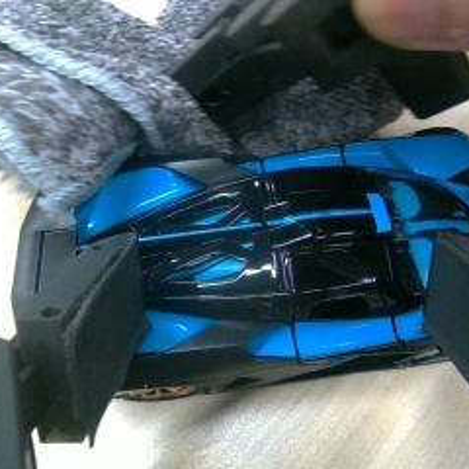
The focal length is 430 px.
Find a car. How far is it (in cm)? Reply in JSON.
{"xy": [286, 239], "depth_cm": 10.3}
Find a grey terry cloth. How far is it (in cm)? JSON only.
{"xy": [49, 83], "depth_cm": 10.6}
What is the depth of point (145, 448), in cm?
11.1
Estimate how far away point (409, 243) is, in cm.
10.8
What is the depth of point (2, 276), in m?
0.136
